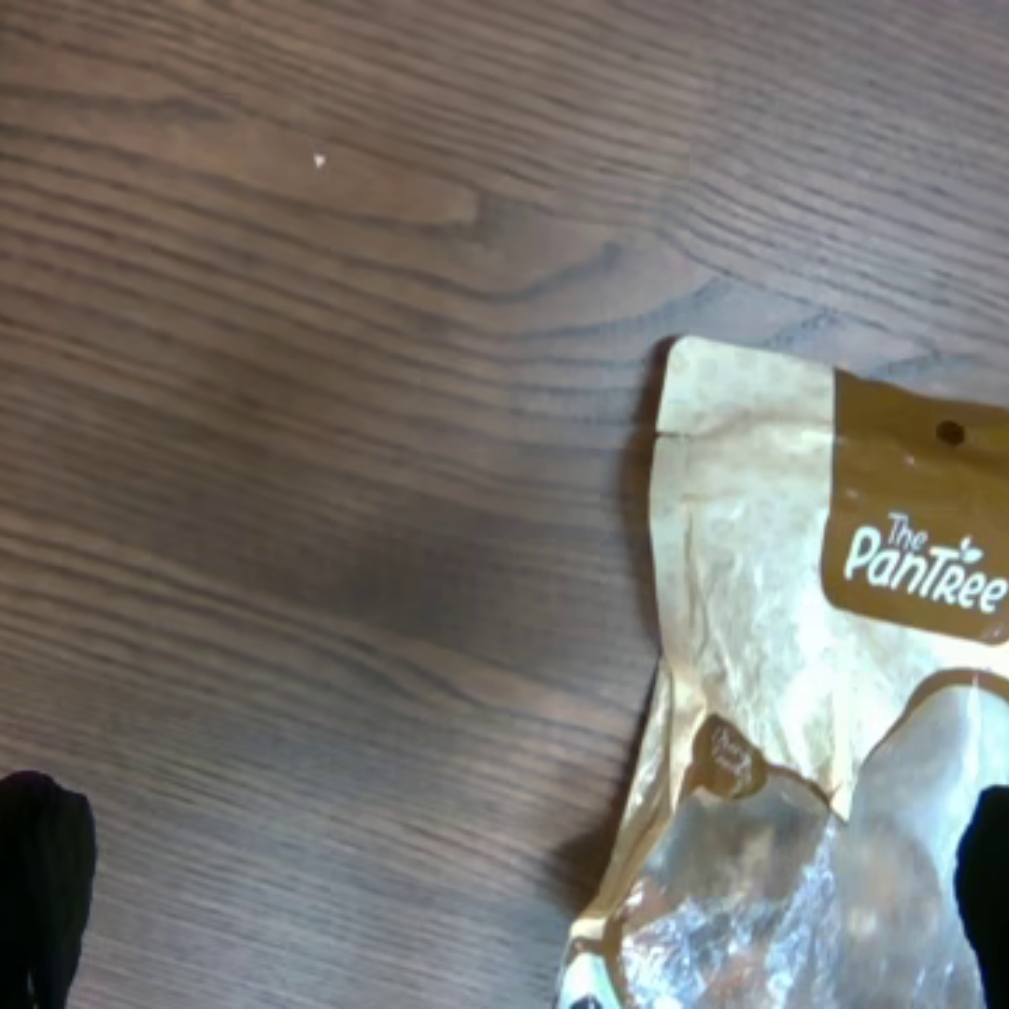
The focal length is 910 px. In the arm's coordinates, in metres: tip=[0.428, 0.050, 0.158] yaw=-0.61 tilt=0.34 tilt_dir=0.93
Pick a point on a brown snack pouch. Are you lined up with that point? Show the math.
Brown snack pouch: pixel (917, 547)
Going straight down, the gripper lands at: (504, 559)
Gap right in the picture ≈ 0.104 m
Gap up in the picture ≈ 0.010 m
Picture right, in the arm's axes = (cos(yaw), sin(yaw)) = (cos(-0.61), sin(-0.61)) = (0.820, -0.573)
Picture up, in the arm's axes = (-sin(yaw), cos(yaw)) = (0.573, 0.820)
Move = gap right * picture right + gap up * picture up = 0.104 * (0.820, -0.573) + 0.010 * (0.573, 0.820) = (0.091, -0.051) m
Target = tip + move = (0.428, 0.050) + (0.091, -0.051) = (0.519, -0.001) m
Length of the move = sqrt(0.091^2 + (-0.051)^2) = 0.104 m
Lined up (within 0.02 m)? 0.104 >= 0.02, so no
